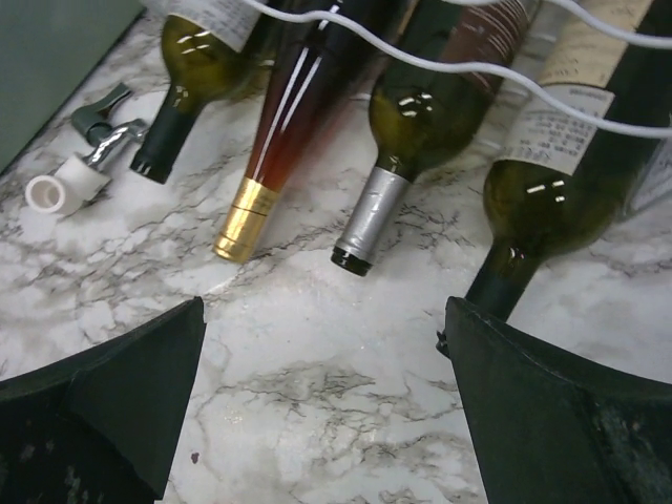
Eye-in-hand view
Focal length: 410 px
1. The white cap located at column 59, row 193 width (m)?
0.035 m
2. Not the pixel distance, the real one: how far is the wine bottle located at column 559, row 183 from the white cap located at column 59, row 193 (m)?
0.398 m
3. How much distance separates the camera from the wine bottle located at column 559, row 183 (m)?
0.209 m
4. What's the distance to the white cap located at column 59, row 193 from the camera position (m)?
0.367 m
